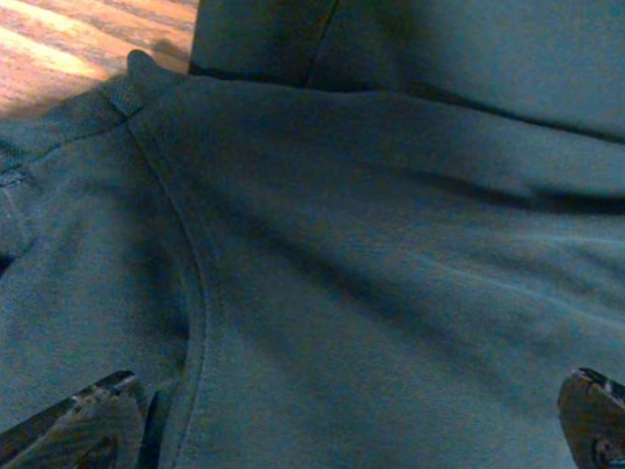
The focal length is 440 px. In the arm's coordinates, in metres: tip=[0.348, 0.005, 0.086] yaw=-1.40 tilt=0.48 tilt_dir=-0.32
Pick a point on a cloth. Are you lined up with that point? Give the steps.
Cloth: pixel (349, 239)
Going straight down, the gripper lands at: (297, 307)
Error right in the image ≈ 0.022 m
Error up in the image ≈ 0.030 m
Image right, in the arm's axes = (cos(yaw), sin(yaw)) = (cos(-1.40), sin(-1.40)) = (0.170, -0.985)
Image up, in the arm's axes = (-sin(yaw), cos(yaw)) = (0.985, 0.170)
Move = error right * image right + error up * image up = 0.022 * (0.170, -0.985) + 0.030 * (0.985, 0.170) = (0.033, -0.017) m
New position = tip + move = (0.348, 0.005) + (0.033, -0.017) = (0.381, -0.012) m
Length of the move = sqrt(0.033^2 + (-0.017)^2) = 0.037 m
Lined up (within 0.02 m)? 0.037 >= 0.02, so no
